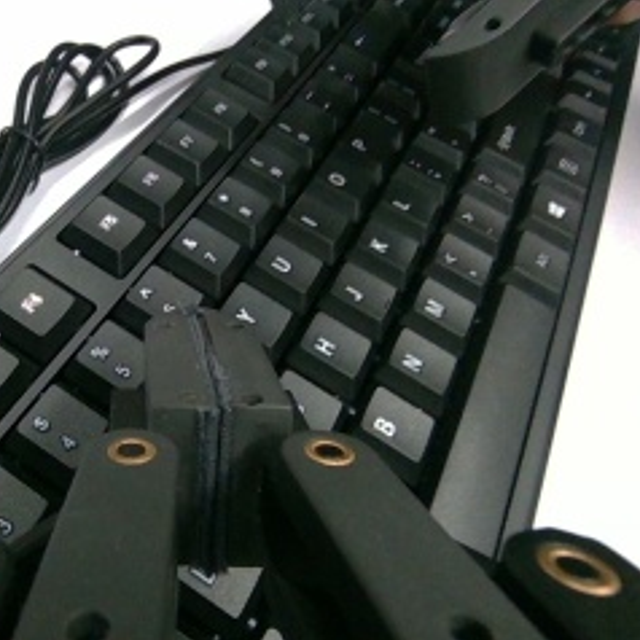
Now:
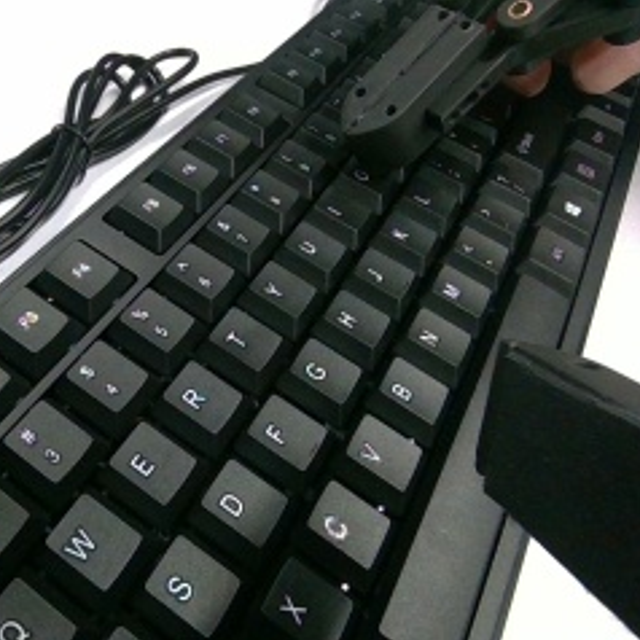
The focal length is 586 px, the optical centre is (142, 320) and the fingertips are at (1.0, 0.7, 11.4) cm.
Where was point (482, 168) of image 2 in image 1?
[463, 166]
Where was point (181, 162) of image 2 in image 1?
[142, 171]
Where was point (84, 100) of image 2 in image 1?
[36, 97]
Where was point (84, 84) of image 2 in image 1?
[35, 79]
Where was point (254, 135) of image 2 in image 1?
[221, 137]
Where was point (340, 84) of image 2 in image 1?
[313, 75]
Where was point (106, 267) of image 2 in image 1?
[60, 297]
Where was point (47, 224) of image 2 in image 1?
out of view
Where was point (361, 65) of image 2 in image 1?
[335, 54]
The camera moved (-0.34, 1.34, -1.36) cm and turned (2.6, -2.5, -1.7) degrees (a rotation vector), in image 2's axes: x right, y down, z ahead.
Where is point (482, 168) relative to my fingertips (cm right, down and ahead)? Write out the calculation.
Same point in image 1: (463, 166)
Lens distortion: small
Corrected for the turn = (463, 166) rotated by (-2.6, 2.5, 1.7) degrees = (498, 201)
Parallax in y = 201 - 168 = 33 px
Pixels from centre = 201 - 320 = -119 px
Depth = (focal length * move down - pixels from centre * move ahead) / parallax = (586 * 1.34 - (-119) * (-1.36)) / 33 = (785.24 - 161.84) / 33 = 623.4 / 33 = 18.9 cm
Right of the camera ≈ 11.1 cm
Down from the camera ≈ -5.0 cm
Offset = (right, down, depth) - fingertips = (11.1, -5.0, 18.9) - (1.0, 0.7, 11.4) = (10.1, -5.7, 7.5) cm
If I closed now, would that point be between the fingertips? no
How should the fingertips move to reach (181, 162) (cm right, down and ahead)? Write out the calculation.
Same point in image 1: (142, 171)
Lens distortion: small
Corrected for the turn = (142, 171) rotated by (-2.6, 2.5, 1.7) degrees = (171, 199)
Parallax in y = 199 - 162 = 37 px
Pixels from centre = 199 - 320 = -121 px
Depth = (focal length * move down - pixels from centre * move ahead) / parallax = (586 * 1.34 - (-121) * (-1.36)) / 37 = (785.24 - 164.56) / 37 = 620.68 / 37 = 16.8 cm
Right of the camera = (x - centre x) * depth / focal length = (181 - 142) * 16.8 / 586 = 1.1 cm
Down from the camera = (y - centre y) * depth / focal length = (162 - 320) * 16.8 / 586 = -4.5 cm
Offset = (right, down, depth) - fingertips = (1.1, -4.5, 16.8) - (1.0, 0.7, 11.4) = (0.1, -5.2, 5.4) cm
If I closed now, would that point be between the fingertips? no
